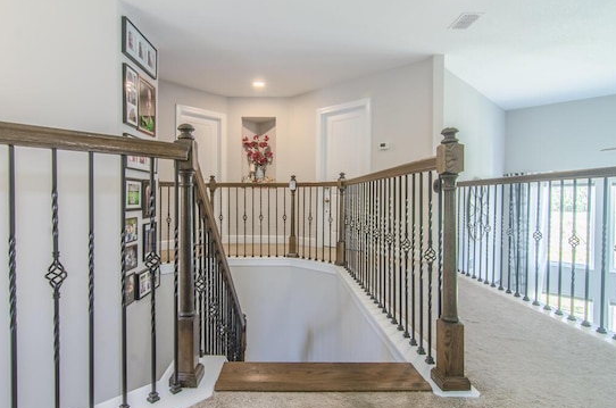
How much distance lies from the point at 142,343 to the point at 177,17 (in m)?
2.91

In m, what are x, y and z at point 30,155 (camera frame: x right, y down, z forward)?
(-1.75, -0.31, 1.90)

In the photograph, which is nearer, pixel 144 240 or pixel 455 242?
pixel 455 242

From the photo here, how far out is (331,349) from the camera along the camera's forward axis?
321 cm

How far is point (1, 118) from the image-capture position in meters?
1.83

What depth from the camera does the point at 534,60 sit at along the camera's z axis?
388 centimetres

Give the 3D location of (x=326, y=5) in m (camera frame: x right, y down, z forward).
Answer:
(0.14, -1.60, 2.59)

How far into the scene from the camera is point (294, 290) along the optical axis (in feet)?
12.9

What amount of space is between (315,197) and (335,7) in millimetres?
2840

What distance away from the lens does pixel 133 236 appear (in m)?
2.68

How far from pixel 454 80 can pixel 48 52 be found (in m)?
4.34

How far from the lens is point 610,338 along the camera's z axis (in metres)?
1.93

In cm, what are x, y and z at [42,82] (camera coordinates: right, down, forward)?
(-176, -81, 201)

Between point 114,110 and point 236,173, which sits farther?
point 236,173

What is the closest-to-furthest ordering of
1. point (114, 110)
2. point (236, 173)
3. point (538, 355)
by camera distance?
1. point (538, 355)
2. point (114, 110)
3. point (236, 173)

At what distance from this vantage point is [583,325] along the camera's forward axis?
2091 mm

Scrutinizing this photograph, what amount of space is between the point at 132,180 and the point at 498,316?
116 inches

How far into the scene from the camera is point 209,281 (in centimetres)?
195

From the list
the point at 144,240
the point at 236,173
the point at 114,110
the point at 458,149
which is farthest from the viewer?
the point at 236,173

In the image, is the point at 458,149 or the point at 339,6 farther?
the point at 339,6

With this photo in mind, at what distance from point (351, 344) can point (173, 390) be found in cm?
170

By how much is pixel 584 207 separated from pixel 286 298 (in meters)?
5.57

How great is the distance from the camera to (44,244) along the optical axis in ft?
6.45
